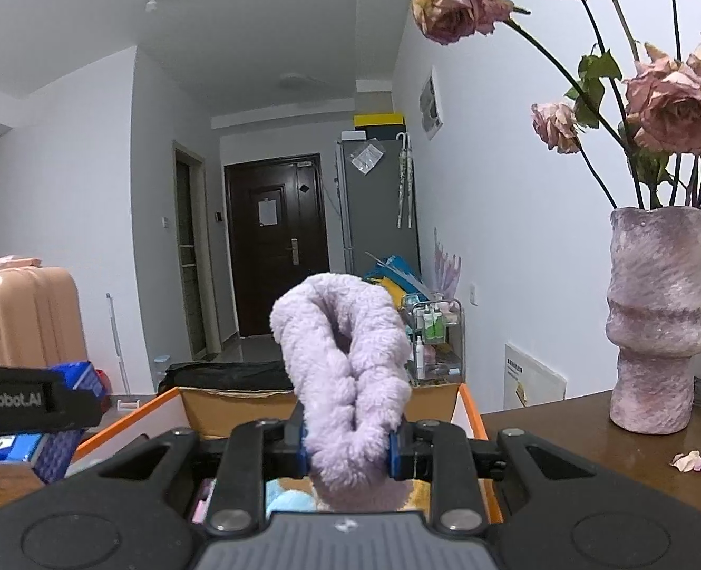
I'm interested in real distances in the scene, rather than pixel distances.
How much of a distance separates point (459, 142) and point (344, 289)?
5.603ft

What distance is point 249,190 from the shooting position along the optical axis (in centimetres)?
452.3

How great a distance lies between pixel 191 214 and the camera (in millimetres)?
3813

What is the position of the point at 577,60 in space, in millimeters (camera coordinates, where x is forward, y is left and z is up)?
(656, -499, 508)

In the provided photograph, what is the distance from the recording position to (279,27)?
2.493 metres

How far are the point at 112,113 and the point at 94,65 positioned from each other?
1.830 ft

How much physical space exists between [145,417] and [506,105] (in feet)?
4.136

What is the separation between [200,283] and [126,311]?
142.0 cm

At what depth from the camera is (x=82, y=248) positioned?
2.343 m

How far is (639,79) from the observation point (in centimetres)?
17.8

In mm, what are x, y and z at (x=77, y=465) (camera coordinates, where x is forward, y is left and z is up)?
(242, 228, -146)

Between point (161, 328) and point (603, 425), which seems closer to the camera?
point (603, 425)

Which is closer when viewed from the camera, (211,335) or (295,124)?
(211,335)

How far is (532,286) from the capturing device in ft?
3.638

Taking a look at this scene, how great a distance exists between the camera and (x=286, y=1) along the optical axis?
7.070 feet

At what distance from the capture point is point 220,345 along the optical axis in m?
3.929

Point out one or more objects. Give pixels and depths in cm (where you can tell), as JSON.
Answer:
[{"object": "fluffy lilac cloth", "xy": [347, 370], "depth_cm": 12.0}, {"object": "tissue pack", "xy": [39, 452], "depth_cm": 11.0}, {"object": "box", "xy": [289, 502]}, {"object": "mauve vase", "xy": [658, 317], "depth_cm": 29.3}]

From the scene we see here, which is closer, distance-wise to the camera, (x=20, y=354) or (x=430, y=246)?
(x=20, y=354)
